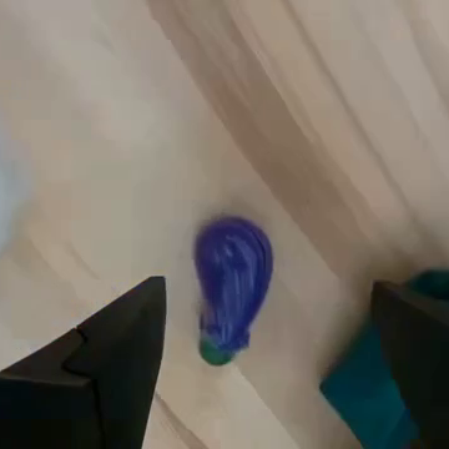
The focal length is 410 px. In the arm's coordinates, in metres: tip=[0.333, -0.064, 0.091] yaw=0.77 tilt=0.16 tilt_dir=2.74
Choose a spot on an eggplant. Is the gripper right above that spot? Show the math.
Eggplant: pixel (231, 281)
Spot straight below the gripper: (263, 237)
Error right in the picture ≈ -0.014 m
Error up in the picture ≈ -0.019 m
Picture right, in the arm's axes = (cos(yaw), sin(yaw)) = (cos(0.77), sin(0.77)) = (0.718, 0.696)
Picture up, in the arm's axes = (-sin(yaw), cos(yaw)) = (-0.696, 0.718)
Move = error right × picture right + error up × picture up = -0.014 × (0.718, 0.696) + (-0.019) × (-0.696, 0.718) = (0.003, -0.023) m
Target = tip + move = (0.333, -0.064) + (0.003, -0.023) = (0.336, -0.087) m
Distance to move = √(0.003² + (-0.023)²) = 0.023 m
Lined up (within 0.02 m)? 0.023 ≥ 0.02, so no
